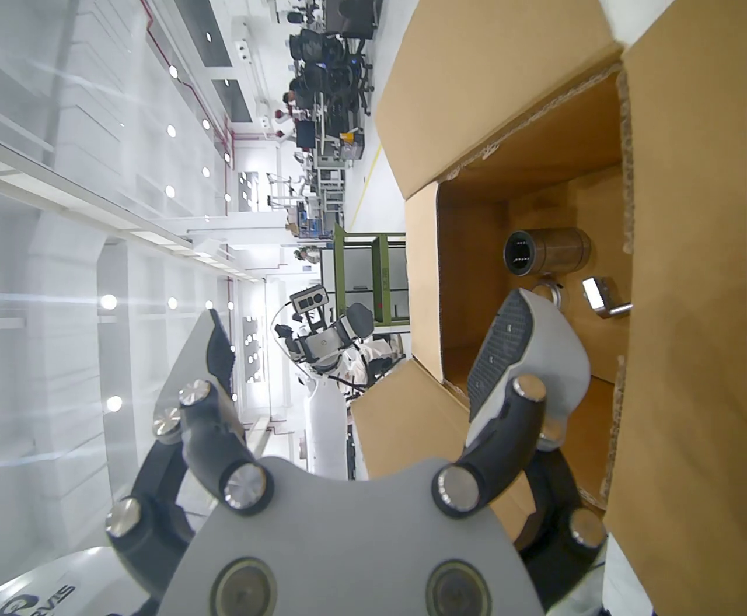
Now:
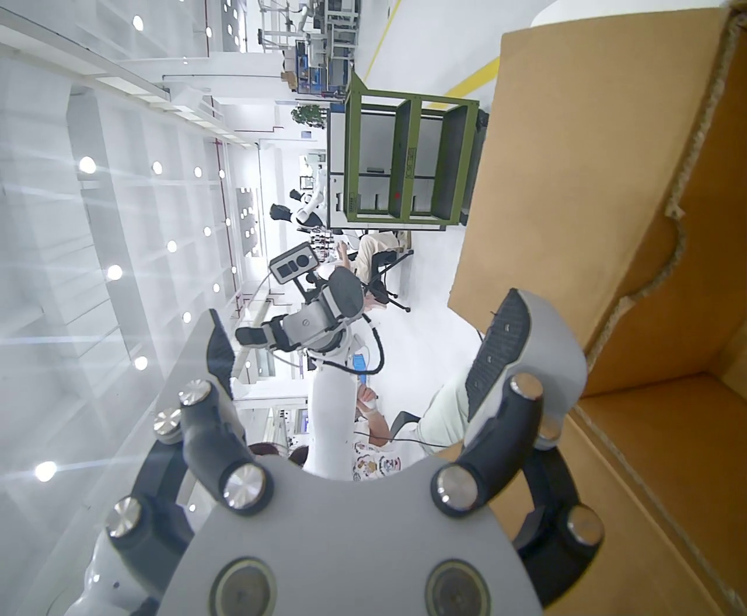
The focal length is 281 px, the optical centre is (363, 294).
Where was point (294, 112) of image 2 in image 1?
[296, 252]
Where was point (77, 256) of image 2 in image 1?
[81, 387]
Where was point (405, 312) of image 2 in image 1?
hidden
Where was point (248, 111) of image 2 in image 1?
[257, 254]
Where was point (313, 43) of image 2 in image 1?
[310, 202]
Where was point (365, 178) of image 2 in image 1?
[352, 294]
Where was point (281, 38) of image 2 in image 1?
[285, 200]
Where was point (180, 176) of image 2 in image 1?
[192, 309]
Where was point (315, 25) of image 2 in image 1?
[311, 191]
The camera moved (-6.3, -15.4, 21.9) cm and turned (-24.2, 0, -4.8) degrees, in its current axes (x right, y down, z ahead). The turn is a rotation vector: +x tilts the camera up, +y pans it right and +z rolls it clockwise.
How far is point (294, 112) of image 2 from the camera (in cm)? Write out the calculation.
Same point in image 1: (296, 252)
Lens distortion: small
With the camera's turn undone = (296, 252) rotated by (24.2, 0, 4.8) degrees = (294, 107)
Shift in y = 107 − 112 = -5 px, too small to triangulate
Estimated depth ≈ 500.5 cm
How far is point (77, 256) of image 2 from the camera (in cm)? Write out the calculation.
Same point in image 1: (81, 387)
Lens distortion: too large to triangulate
Estimated depth ≈ 323.9 cm
